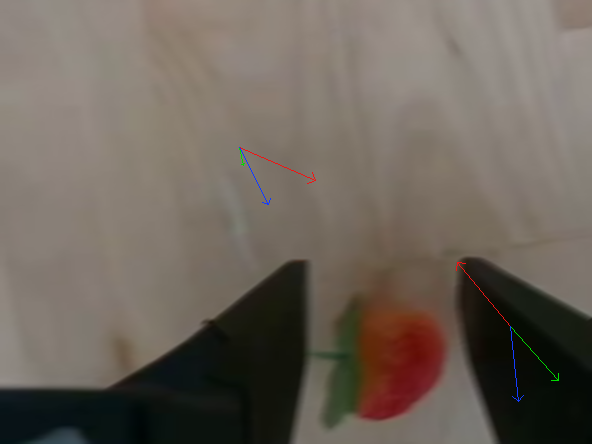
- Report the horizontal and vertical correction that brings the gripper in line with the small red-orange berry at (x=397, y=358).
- 0.4 cm right / 2.0 cm down.
